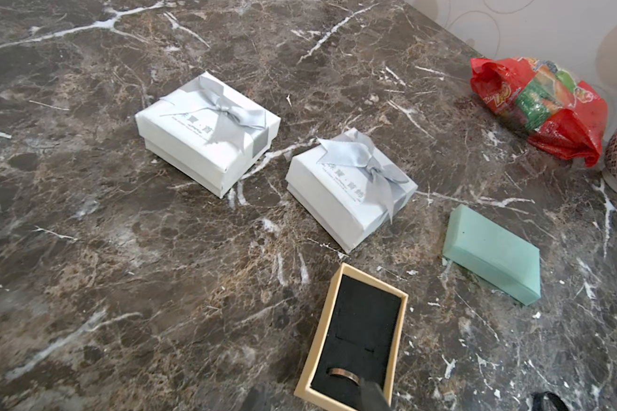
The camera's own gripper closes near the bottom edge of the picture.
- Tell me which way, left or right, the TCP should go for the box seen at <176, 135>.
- Going by the photo, left.
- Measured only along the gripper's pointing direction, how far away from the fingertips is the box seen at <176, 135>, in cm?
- Approximately 15.5cm.
